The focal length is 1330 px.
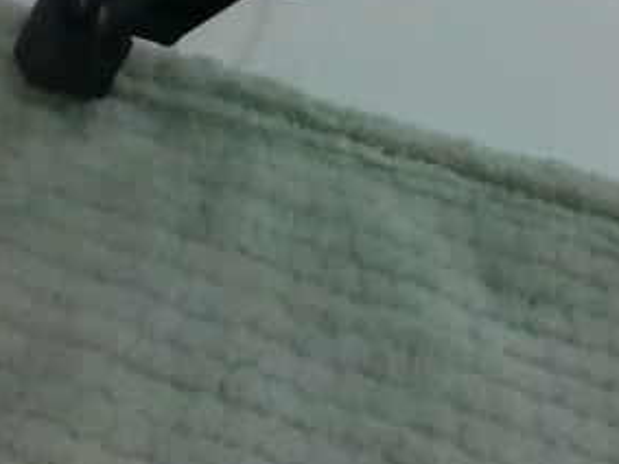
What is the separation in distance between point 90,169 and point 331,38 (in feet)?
0.283

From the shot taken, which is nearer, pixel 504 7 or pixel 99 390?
pixel 99 390

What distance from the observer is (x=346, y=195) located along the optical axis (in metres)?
0.296

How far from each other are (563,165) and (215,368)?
0.331 feet

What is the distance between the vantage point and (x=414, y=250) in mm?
288

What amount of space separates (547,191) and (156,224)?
89 mm

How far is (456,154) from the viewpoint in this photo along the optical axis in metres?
0.308

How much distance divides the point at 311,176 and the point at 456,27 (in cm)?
8.4

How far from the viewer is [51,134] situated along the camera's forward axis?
0.971ft

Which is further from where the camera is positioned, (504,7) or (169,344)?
(504,7)

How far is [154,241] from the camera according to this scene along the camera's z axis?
279mm

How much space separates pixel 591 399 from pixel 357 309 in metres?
0.049

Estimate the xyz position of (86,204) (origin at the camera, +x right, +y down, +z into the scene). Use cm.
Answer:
(-4.8, -0.6, 28.3)

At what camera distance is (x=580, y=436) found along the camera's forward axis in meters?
0.260

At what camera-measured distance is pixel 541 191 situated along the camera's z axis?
30.3cm

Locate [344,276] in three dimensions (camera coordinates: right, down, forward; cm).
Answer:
(0.7, 0.9, 28.0)

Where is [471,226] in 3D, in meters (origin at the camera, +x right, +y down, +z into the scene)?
(0.036, -0.001, 0.295)

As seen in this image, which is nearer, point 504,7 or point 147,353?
point 147,353

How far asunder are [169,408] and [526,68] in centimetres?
15.0

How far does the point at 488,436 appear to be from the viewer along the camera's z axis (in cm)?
25.7

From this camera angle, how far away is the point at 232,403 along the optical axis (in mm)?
253
